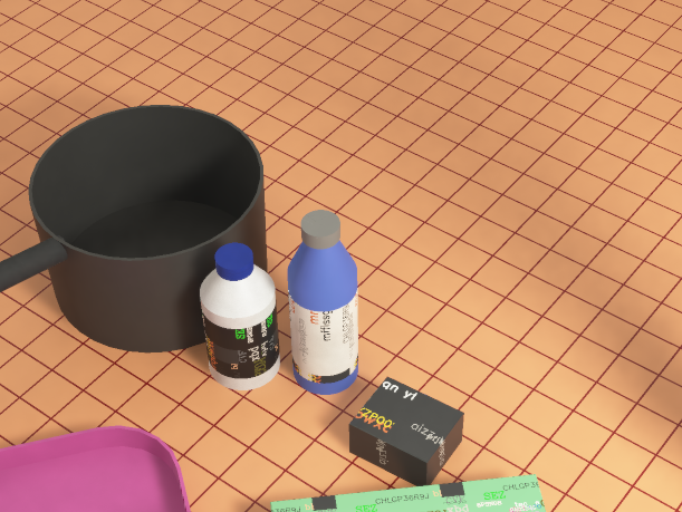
Give me the depth of the spot at pixel (167,172). Use m. Just the number. 1.270
Give me the depth of the bottle at pixel (240,320). Use m. Just the number. 1.069
Give me the depth of the spot at pixel (217,249). Use m. Just the number. 1.102
Give me the depth of the spot at pixel (510,25). Use m. Just the number. 1.494
Give me the depth of the spot at pixel (469,267). Use m. Just the number. 1.229
